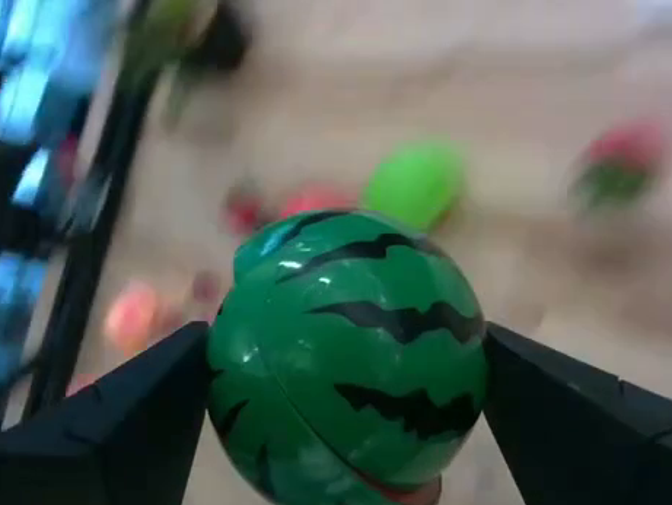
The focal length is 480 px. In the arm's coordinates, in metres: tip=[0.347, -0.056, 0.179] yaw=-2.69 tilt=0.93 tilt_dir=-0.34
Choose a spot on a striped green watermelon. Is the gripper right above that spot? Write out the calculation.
Striped green watermelon: pixel (346, 383)
Where the gripper would land: (353, 342)
Error right in the image ≈ 0.016 m
Error up in the image ≈ -0.009 m
Image right, in the arm's axes = (cos(yaw), sin(yaw)) = (cos(-2.69), sin(-2.69)) = (-0.900, -0.436)
Image up, in the arm's axes = (-sin(yaw), cos(yaw)) = (0.436, -0.900)
Move = error right · image right + error up · image up = 0.016 · (-0.900, -0.436) + (-0.009) · (0.436, -0.900) = (-0.018, 0.001) m
New position = tip + move = (0.347, -0.056) + (-0.018, 0.001) = (0.329, -0.055) m
Distance to move = √((-0.018)² + 0.001²) = 0.018 m
Lined up (within 0.02 m)? 0.018 < 0.02, so yes
